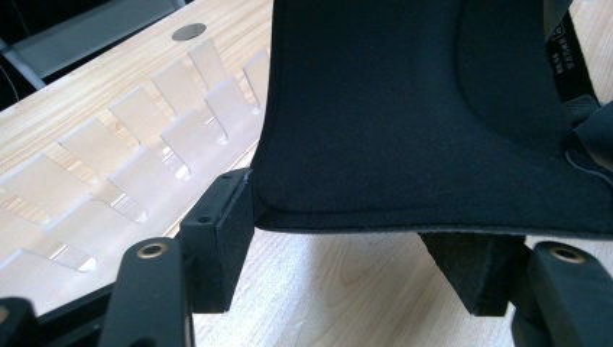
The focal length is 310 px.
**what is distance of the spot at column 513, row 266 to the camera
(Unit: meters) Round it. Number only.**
0.08

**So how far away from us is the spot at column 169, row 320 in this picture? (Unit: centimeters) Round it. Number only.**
5

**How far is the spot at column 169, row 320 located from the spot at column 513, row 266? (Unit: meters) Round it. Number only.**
0.08

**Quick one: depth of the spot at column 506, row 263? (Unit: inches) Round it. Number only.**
3

